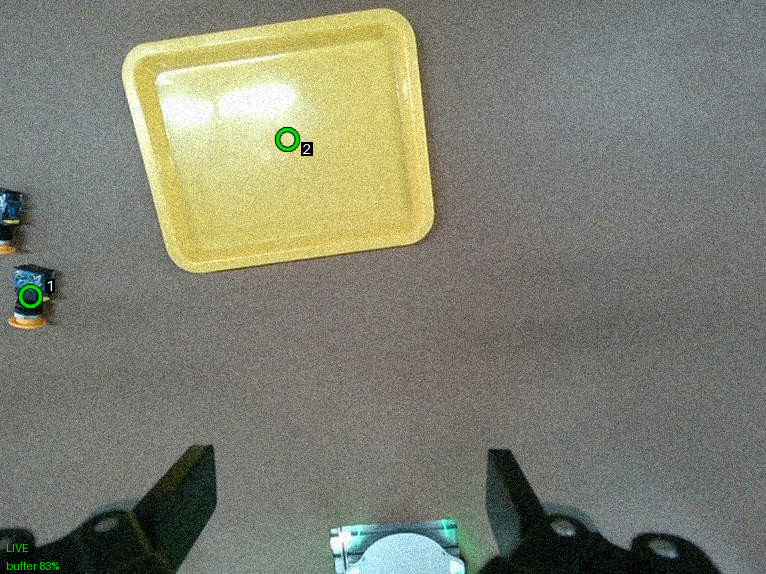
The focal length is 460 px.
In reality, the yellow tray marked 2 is 0.336 m wide.
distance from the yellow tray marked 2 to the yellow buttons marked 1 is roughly 0.382 m
